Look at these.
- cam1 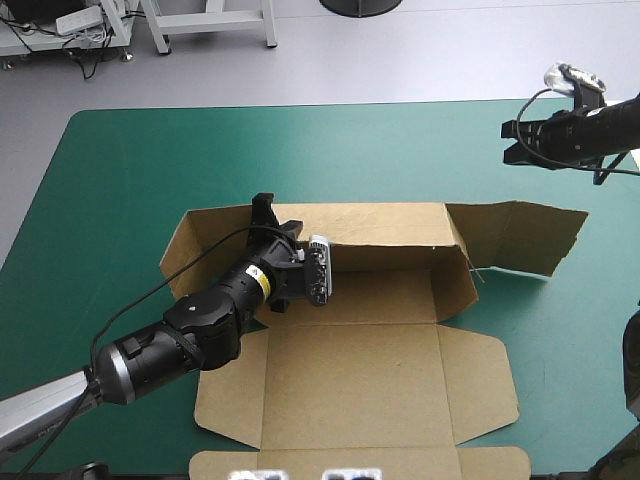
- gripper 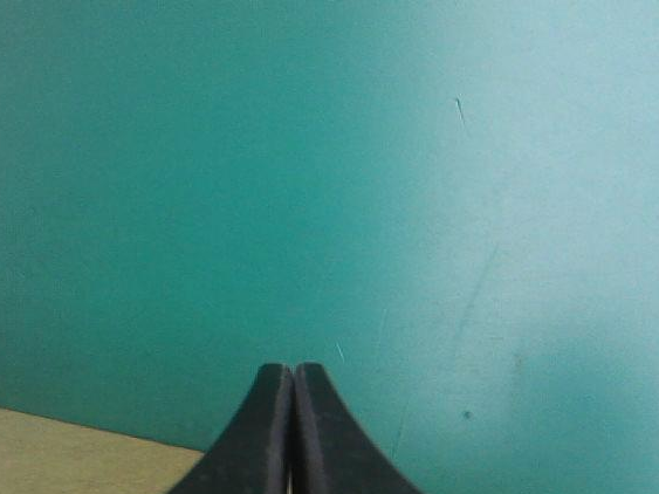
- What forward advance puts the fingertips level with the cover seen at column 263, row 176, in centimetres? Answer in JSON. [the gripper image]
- {"result_cm": 26.8}
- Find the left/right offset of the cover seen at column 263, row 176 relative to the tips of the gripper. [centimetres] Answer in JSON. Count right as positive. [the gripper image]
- {"right_cm": -1.6}
